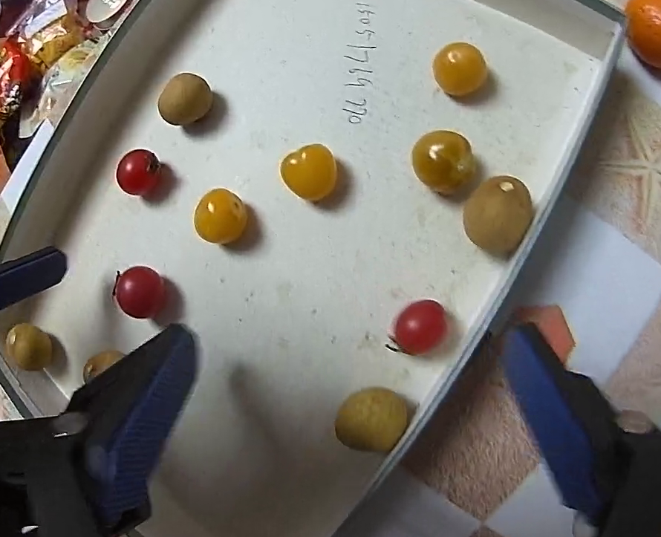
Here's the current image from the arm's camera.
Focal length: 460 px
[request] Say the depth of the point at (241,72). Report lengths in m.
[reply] 0.20 metres.
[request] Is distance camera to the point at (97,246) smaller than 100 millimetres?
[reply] No.
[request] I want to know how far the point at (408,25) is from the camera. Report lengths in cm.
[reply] 18 centimetres.
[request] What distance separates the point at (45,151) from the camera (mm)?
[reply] 193 millimetres.
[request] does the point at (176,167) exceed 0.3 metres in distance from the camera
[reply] No.
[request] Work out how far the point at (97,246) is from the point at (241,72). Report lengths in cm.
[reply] 11 centimetres.
